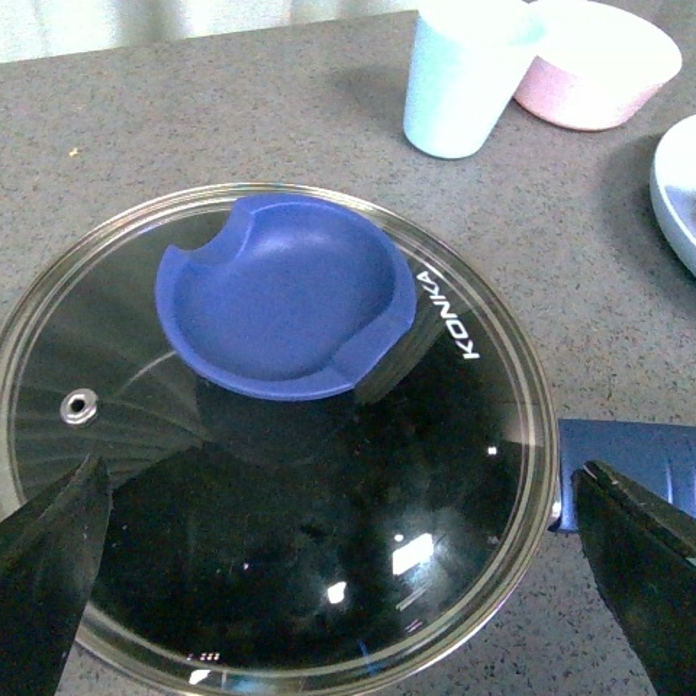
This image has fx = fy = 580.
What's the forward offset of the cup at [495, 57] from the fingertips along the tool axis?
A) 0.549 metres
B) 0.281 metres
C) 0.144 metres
B
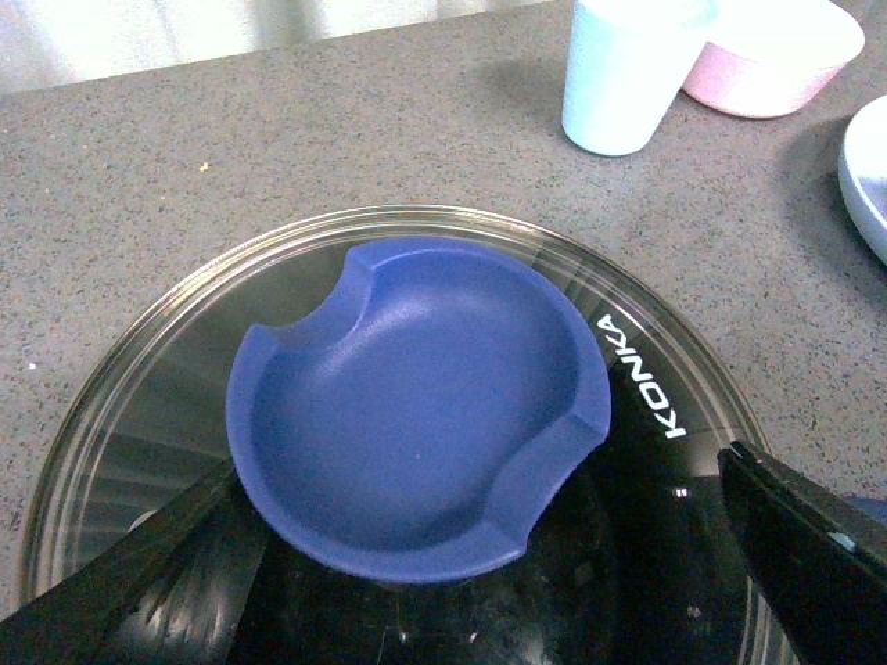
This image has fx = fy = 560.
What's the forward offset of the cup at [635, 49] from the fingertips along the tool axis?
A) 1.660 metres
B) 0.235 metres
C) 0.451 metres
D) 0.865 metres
B
